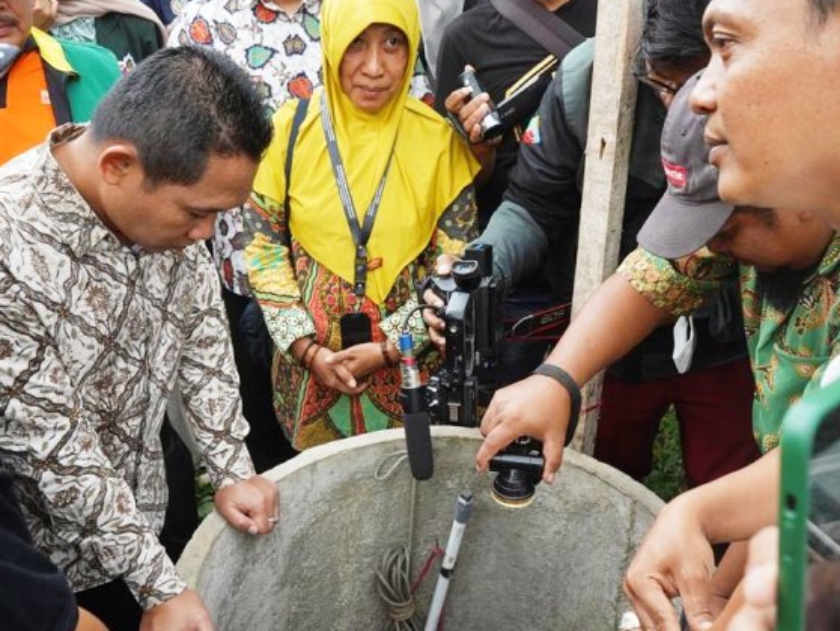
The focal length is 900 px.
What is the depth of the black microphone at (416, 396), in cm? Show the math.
Edges: (409, 331), (421, 481)
Physical size parallel to the image plane ≈ 35.8 cm
Size in pixels = √((421 − 409)² + (481 − 331)²) = 150 px
Distance from the camera = focal length × physical size ÷ size in pixels = 900 × 35.8 ÷ 150 = 214.8 cm
